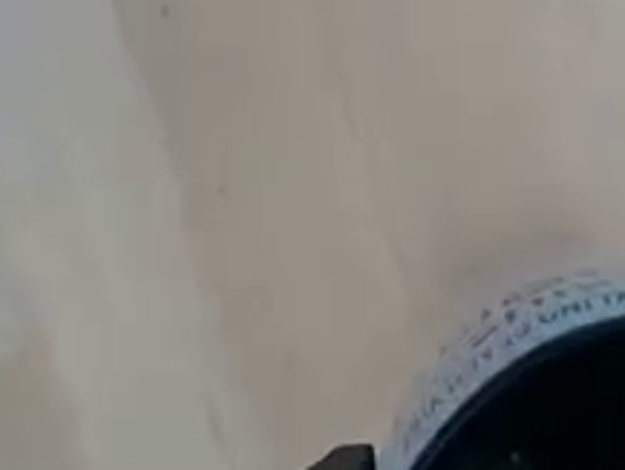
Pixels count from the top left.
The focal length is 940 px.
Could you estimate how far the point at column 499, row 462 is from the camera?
8.3 cm

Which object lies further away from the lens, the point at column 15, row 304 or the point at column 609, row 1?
the point at column 15, row 304

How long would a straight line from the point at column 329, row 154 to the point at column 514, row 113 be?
4.8 cm

